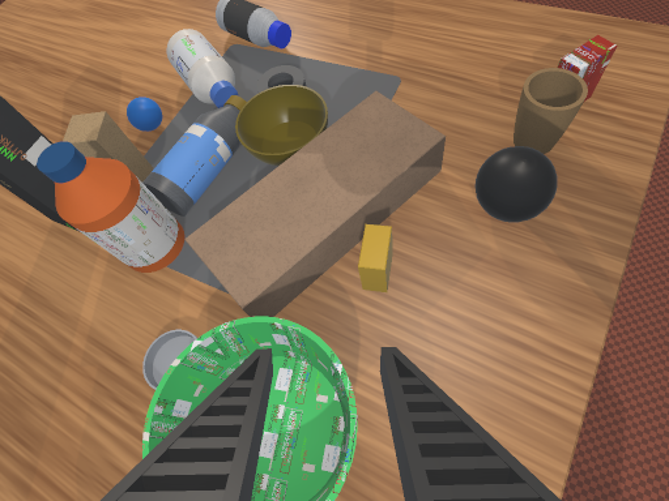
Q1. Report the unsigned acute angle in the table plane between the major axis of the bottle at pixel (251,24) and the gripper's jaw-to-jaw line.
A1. 40 deg.

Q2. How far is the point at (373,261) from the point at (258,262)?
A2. 9.6 cm.

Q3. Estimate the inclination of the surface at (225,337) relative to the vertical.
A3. 10 deg.

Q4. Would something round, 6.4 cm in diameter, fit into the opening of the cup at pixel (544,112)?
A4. No.

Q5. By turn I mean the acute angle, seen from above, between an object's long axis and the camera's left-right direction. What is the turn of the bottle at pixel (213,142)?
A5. 60 deg.

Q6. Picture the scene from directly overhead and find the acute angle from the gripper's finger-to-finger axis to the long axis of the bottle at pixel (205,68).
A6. 57 deg.

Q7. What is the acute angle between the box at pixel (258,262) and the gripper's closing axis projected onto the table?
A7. 41 deg.

